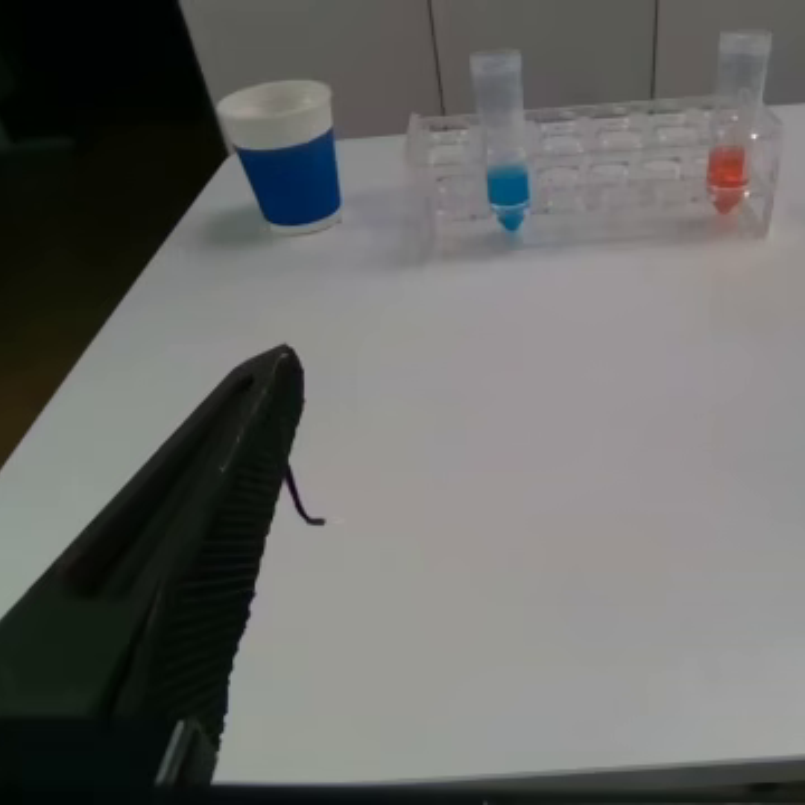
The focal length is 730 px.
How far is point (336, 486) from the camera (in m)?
0.337
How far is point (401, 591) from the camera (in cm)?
29.0
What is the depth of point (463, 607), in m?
0.283
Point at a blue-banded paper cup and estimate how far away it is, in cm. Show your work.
Location: (278, 121)
Edges: (272, 84), (286, 233)
Span in the image = sqrt((286 - 272)**2 + (233 - 84)**2) = 150 px
Physical span ~ 10.6 cm
Depth = focal length * physical span / span in the image = 730 * 10.6 / 150 = 51.6 cm
